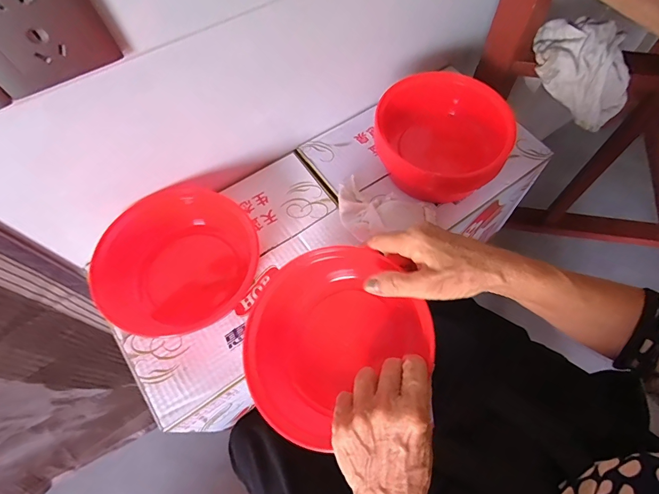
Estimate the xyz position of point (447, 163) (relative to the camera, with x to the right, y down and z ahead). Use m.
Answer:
(0.181, -0.126, 0.566)

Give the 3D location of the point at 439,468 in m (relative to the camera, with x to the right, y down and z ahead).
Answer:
(0.116, 0.232, 0.393)

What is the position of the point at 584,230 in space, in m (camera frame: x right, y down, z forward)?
(0.644, -0.043, 0.903)

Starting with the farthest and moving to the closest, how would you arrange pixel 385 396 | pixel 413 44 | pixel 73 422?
pixel 73 422, pixel 413 44, pixel 385 396

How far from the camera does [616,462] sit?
0.867 ft

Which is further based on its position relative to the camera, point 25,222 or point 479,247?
point 25,222

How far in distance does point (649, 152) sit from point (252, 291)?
44.13 inches

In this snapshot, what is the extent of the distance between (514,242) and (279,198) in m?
0.954

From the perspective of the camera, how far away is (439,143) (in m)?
0.554

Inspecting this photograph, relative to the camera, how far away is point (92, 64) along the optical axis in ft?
1.070

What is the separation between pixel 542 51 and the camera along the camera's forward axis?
0.523 metres

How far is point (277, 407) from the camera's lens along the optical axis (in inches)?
13.68

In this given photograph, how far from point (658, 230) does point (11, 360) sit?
1.271m

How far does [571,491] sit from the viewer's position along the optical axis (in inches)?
10.59

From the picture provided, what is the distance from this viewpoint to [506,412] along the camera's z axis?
0.394 m

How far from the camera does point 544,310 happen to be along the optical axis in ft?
1.035

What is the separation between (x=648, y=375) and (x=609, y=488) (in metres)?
0.112

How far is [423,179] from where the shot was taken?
1.443ft

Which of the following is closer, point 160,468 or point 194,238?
point 194,238

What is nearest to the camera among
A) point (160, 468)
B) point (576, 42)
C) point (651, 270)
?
point (576, 42)

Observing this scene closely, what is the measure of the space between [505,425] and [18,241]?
0.529m

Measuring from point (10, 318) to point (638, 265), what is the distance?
1448 millimetres

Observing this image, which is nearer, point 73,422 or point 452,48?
point 452,48
